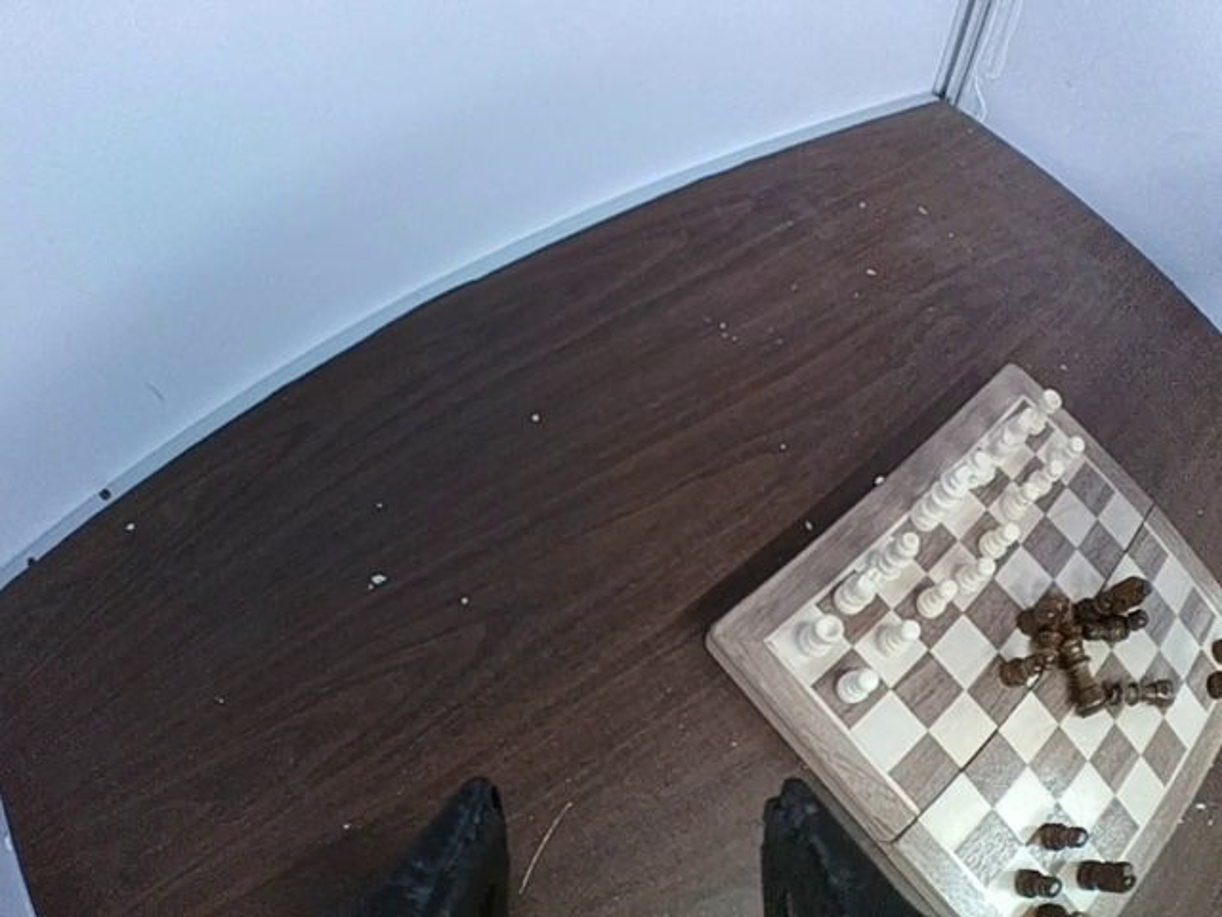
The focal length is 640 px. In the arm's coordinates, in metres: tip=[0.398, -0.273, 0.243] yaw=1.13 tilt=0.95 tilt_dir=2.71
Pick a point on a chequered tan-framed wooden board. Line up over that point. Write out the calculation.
Chequered tan-framed wooden board: pixel (951, 763)
Spot straight below the gripper: (639, 812)
Error right in the picture: about 0.157 m
Error up in the picture: about 0.013 m
Picture right, in the arm's axes = (cos(yaw), sin(yaw)) = (cos(1.13), sin(1.13)) = (0.427, 0.904)
Picture up, in the arm's axes = (-sin(yaw), cos(yaw)) = (-0.904, 0.427)
Move = error right * picture right + error up * picture up = 0.157 * (0.427, 0.904) + 0.013 * (-0.904, 0.427) = (0.055, 0.147) m
Target = tip + move = (0.398, -0.273) + (0.055, 0.147) = (0.453, -0.126) m
Length of the move = sqrt(0.055^2 + 0.147^2) = 0.157 m
Already lined up (within 0.02 m)? 0.157 >= 0.02, so no
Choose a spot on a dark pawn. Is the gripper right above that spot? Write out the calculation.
Dark pawn: pixel (1096, 877)
Spot straight below the gripper: (639, 812)
Error right in the picture: about 0.234 m
Error up in the picture: about -0.063 m
Picture right, in the arm's axes = (cos(yaw), sin(yaw)) = (cos(1.13), sin(1.13)) = (0.427, 0.904)
Picture up, in the arm's axes = (-sin(yaw), cos(yaw)) = (-0.904, 0.427)
Move = error right * picture right + error up * picture up = 0.234 * (0.427, 0.904) + (-0.063) * (-0.904, 0.427) = (0.157, 0.185) m
Target = tip + move = (0.398, -0.273) + (0.157, 0.185) = (0.555, -0.088) m
Length of the move = sqrt(0.157^2 + 0.185^2) = 0.243 m
Lined up (within 0.02 m)? 0.243 >= 0.02, so no
